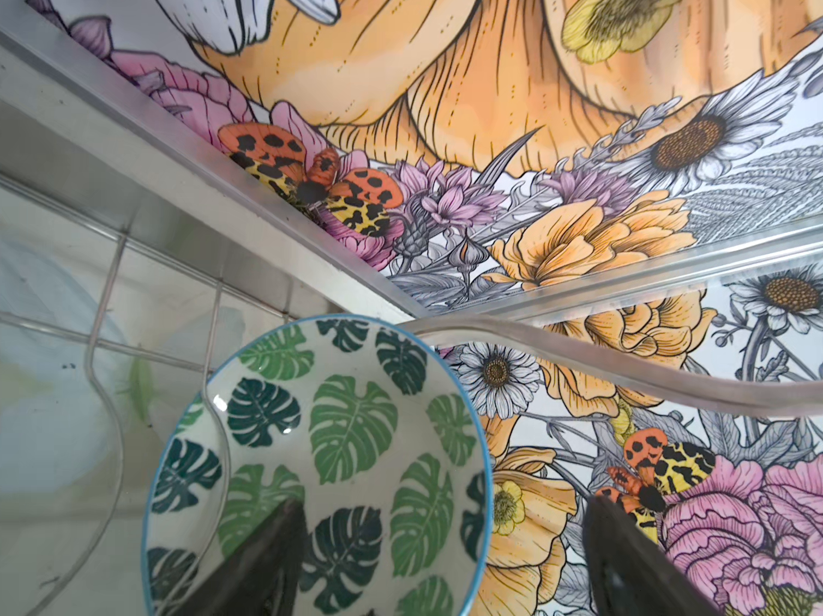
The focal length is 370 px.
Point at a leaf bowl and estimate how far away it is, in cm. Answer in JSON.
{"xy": [355, 433], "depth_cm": 17.6}
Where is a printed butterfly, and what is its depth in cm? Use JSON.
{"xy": [268, 151], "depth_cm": 26.0}
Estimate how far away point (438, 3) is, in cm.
18.6
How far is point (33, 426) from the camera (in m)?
0.128
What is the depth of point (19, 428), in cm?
12.4
